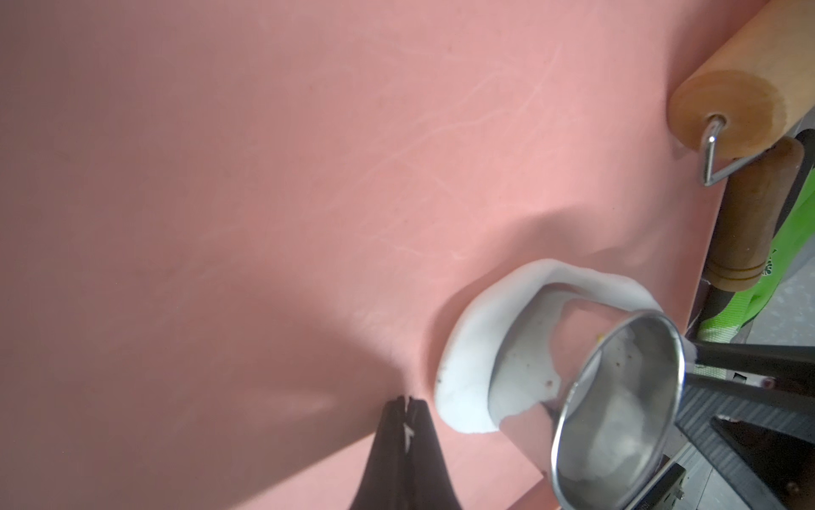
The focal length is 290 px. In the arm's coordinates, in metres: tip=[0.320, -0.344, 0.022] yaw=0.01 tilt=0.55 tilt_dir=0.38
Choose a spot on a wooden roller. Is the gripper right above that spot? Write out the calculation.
Wooden roller: pixel (740, 83)
Going straight down, the gripper lands at: (398, 406)
Offset right in the picture ≈ 0.132 m
Offset up in the picture ≈ 0.102 m
Picture right, in the arm's axes = (cos(yaw), sin(yaw)) = (cos(0.01), sin(0.01)) = (1.000, 0.010)
Picture up, in the arm's axes = (-sin(yaw), cos(yaw)) = (-0.010, 1.000)
Move = offset right × picture right + offset up × picture up = 0.132 × (1.000, 0.010) + 0.102 × (-0.010, 1.000) = (0.131, 0.103) m
New position = tip + move = (0.320, -0.344) + (0.131, 0.103) = (0.451, -0.241) m
Distance to move = √(0.131² + 0.103²) = 0.167 m
Lined up (within 0.02 m)? 0.167 ≥ 0.02, so no
